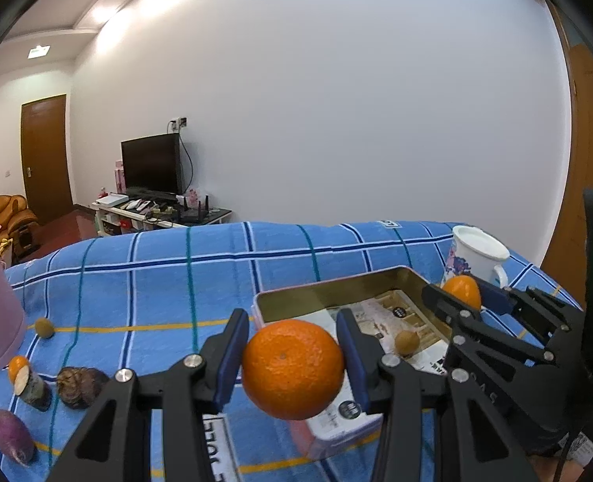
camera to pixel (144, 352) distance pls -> 7.2 in
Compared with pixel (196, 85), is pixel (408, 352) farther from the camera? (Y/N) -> N
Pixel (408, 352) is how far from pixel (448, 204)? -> 43.9 in
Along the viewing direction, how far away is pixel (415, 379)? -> 2.4 in
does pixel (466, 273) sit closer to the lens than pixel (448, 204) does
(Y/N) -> Y
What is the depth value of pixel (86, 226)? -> 90.5 in
